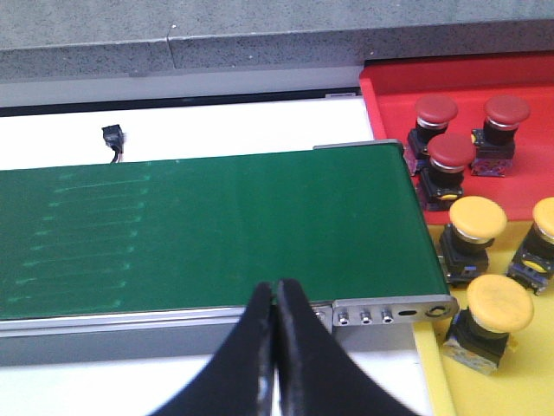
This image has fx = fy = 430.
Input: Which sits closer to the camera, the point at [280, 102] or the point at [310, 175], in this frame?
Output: the point at [310, 175]
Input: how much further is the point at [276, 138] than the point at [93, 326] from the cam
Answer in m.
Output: 0.210 m
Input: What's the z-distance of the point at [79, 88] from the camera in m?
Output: 0.541 m
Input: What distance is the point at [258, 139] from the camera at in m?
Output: 0.499 m
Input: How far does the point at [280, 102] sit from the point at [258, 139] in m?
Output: 0.074 m
